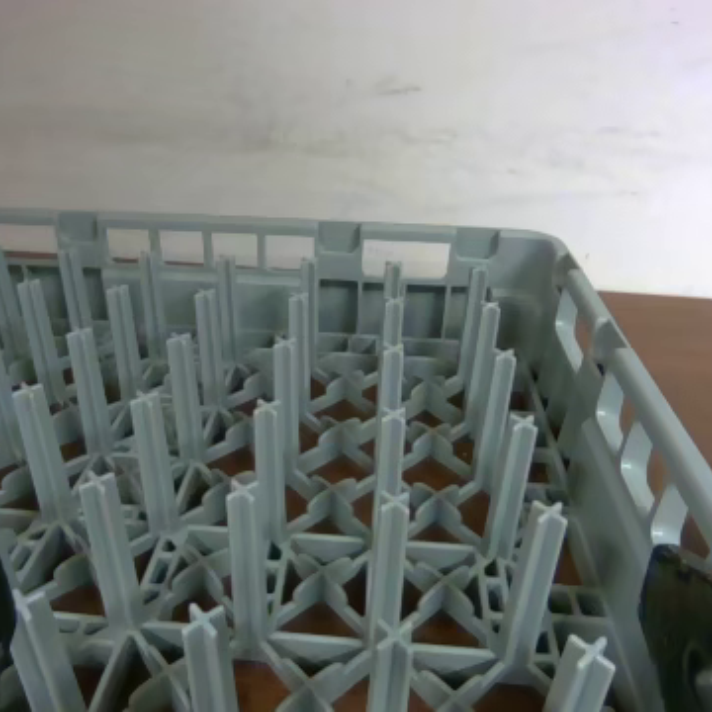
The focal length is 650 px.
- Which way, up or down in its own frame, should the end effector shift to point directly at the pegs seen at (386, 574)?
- You'd move down.
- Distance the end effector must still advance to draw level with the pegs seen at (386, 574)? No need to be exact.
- The pegs seen at (386, 574) is 4 in ahead.
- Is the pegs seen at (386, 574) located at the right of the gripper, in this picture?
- Yes.
